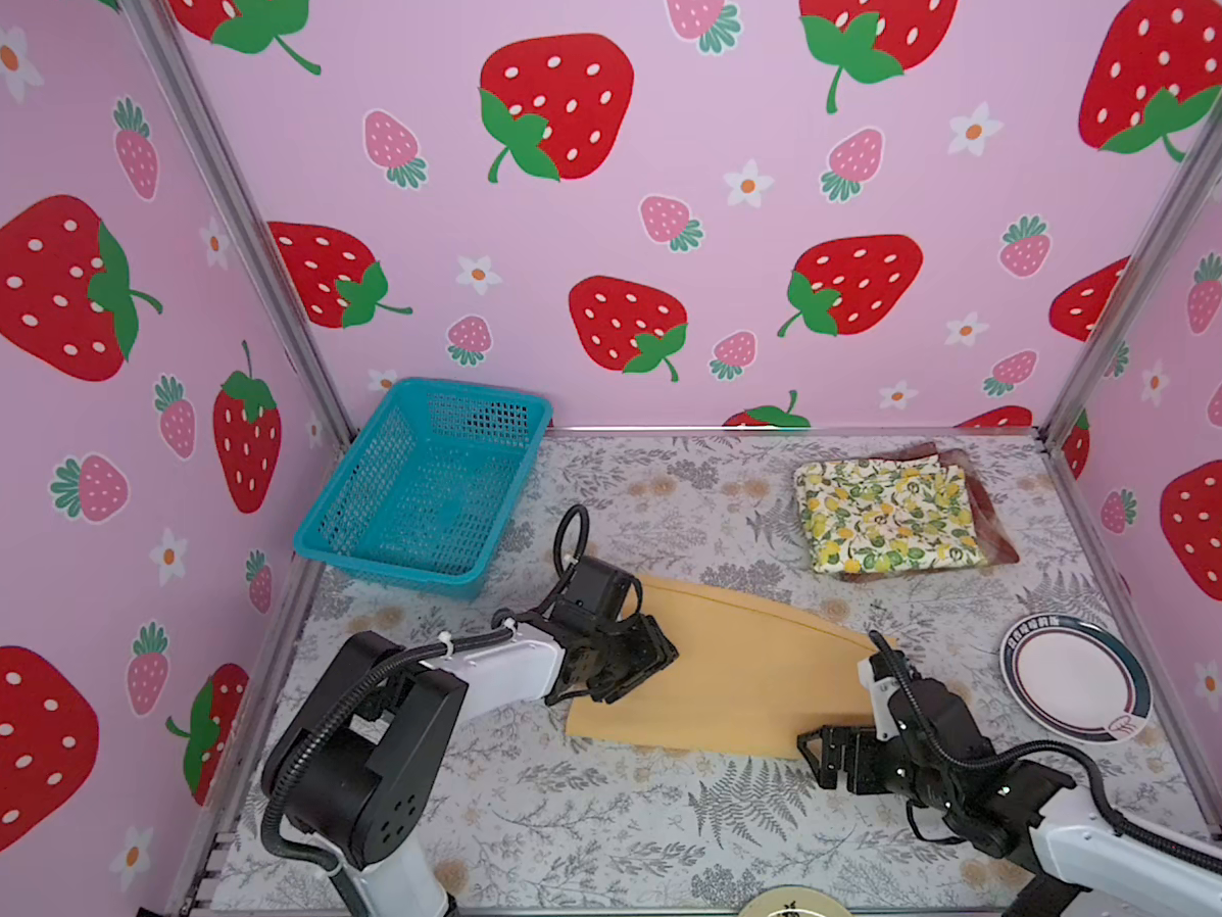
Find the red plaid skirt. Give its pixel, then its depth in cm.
(995, 545), 107.6 cm
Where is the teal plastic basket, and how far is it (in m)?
(425, 497), 1.158 m
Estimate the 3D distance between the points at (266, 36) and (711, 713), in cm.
91.6
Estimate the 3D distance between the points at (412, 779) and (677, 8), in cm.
80.8
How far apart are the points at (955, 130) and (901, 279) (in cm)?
20.6
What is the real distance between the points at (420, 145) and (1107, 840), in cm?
100.3
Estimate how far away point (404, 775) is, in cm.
47.7
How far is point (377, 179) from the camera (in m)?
0.942
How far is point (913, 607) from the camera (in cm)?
103.4
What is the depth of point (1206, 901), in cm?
48.7
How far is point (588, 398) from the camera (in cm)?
119.4
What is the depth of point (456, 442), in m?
1.214
